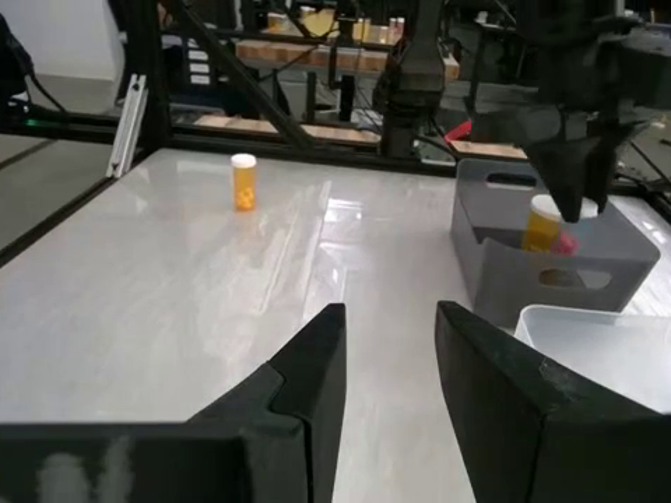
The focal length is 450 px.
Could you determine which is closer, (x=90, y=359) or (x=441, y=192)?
(x=90, y=359)

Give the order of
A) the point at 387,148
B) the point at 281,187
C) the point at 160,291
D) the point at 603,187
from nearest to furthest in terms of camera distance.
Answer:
1. the point at 603,187
2. the point at 160,291
3. the point at 281,187
4. the point at 387,148

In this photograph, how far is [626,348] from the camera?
0.310m

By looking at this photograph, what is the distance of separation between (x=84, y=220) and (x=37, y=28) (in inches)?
159.42

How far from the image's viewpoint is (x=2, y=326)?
355mm

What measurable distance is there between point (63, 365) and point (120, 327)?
47 millimetres

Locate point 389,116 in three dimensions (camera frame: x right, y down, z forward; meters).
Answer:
(0.077, -0.190, 0.641)

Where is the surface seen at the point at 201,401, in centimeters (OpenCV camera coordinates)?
(-8.7, 9.8, 30.3)

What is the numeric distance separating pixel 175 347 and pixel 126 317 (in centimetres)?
5.6

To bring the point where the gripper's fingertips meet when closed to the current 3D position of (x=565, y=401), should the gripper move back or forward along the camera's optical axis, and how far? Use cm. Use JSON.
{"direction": "back", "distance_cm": 4.8}

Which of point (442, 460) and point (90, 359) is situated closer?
point (442, 460)

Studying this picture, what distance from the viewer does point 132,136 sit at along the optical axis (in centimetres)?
62.8

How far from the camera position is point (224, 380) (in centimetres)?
32.0

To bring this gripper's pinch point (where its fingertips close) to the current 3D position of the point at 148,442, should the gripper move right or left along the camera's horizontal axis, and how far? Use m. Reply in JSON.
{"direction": "left", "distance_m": 0.030}

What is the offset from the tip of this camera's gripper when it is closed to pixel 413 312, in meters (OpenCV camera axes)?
(0.052, 0.035, 0.286)

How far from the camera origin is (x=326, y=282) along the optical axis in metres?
0.425

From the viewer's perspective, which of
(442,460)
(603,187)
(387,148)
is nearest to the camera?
(442,460)

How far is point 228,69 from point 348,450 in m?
0.521

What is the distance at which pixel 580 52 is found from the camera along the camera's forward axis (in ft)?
1.003

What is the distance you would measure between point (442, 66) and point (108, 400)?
523mm

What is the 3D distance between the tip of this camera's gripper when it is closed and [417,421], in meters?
0.214

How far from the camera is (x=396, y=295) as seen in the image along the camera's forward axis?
0.413 meters

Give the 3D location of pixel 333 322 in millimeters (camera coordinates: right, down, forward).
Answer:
(0, 14, 94)

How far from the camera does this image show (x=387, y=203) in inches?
22.80

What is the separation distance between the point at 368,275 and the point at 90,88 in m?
3.766

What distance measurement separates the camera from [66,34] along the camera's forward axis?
3.588 meters

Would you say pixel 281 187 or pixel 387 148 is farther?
pixel 387 148
